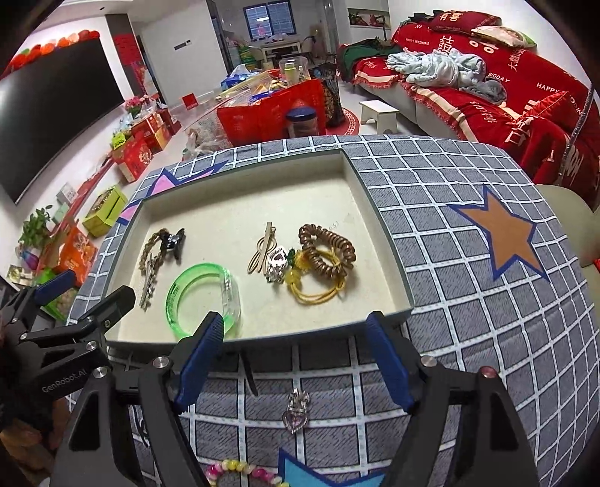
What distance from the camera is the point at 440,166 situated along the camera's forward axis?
0.270 metres

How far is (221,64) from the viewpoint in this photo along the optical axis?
3051 millimetres

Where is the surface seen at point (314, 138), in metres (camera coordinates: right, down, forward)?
(0.034, -0.194, 0.345)

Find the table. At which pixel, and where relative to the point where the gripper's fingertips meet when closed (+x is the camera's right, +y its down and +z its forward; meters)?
[469, 300], offset (0.154, 0.003, 0.029)

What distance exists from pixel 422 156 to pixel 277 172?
22.2 centimetres

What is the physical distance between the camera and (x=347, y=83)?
2.333m

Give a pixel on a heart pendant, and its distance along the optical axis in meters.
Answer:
[296,414], 0.134 meters

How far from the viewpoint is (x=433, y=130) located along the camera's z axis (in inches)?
39.14

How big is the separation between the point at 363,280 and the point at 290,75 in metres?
1.024

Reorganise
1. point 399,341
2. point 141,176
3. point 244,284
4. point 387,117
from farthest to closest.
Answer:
point 141,176 > point 387,117 > point 244,284 > point 399,341

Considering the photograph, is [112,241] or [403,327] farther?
[112,241]

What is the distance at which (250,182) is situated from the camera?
0.279 m

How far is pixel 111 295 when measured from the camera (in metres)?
0.119

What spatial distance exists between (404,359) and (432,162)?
32.1 cm

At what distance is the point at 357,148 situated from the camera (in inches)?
12.50

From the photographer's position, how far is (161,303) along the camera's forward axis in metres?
0.207

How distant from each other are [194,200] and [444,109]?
120.8cm

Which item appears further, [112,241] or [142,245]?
[112,241]

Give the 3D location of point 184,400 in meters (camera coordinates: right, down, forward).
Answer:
(-0.037, 0.049, 0.060)
